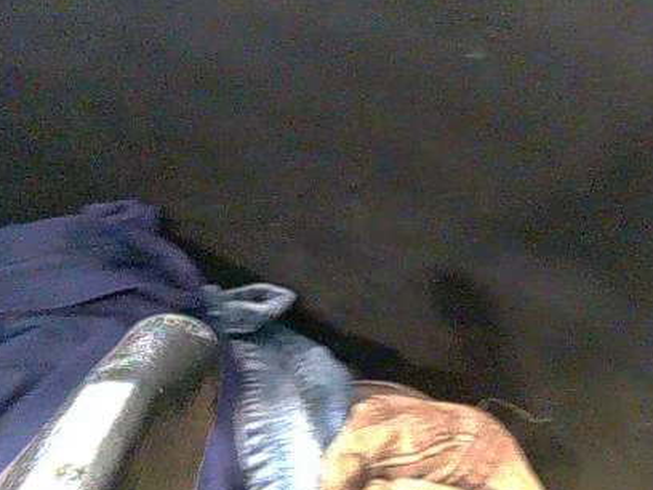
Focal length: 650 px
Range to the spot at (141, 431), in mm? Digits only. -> 68
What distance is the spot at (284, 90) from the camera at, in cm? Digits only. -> 21.7
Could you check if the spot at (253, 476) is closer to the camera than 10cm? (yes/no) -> no
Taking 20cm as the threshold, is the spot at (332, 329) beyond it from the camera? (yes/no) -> yes
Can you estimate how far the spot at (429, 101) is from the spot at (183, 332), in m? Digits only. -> 0.128
